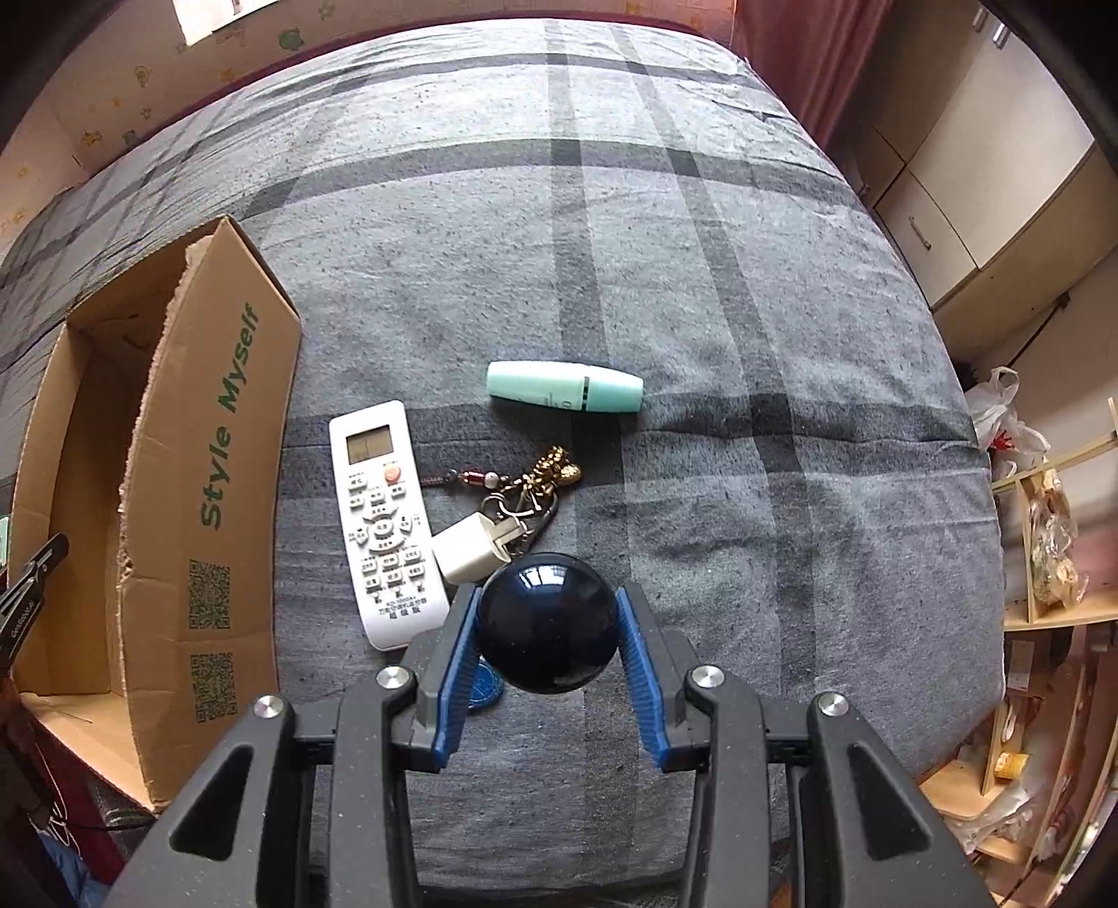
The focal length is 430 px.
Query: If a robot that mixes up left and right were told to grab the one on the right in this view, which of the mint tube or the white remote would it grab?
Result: The white remote.
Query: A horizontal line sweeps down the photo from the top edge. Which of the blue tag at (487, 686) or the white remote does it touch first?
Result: The white remote.
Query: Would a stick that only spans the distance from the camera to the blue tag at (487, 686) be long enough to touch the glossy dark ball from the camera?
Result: Yes.
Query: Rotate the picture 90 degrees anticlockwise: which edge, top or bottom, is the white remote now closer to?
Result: Bottom.
